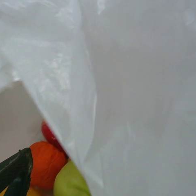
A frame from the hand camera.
Question: In order to align with the green fruit near <68, 181>, should the arm translate left or right?
Answer: Left.

Question: How far forward must the end effector still travel before its fingertips draw even with the orange fruit near <45, 163>? Use centimetres.
Answer: ~7.0 cm.

Question: Distance of the red fruit near <50, 135> from the gripper fingertips? Use centimetres.
Answer: ~16.1 cm.

Question: Is the orange fruit near <45, 163> rightward of where the gripper currently is? Write 1 for yes and 0 for no.
Answer: 0

Question: Tell me how much farther the gripper must advance to line up with the green fruit near <68, 181>. Use centimetres.
Answer: ~3.7 cm.

Question: Up-down offset from the TCP line to the green fruit near <68, 181>, per the wrist camera? Use centimetres.
Answer: 7.4 cm down.

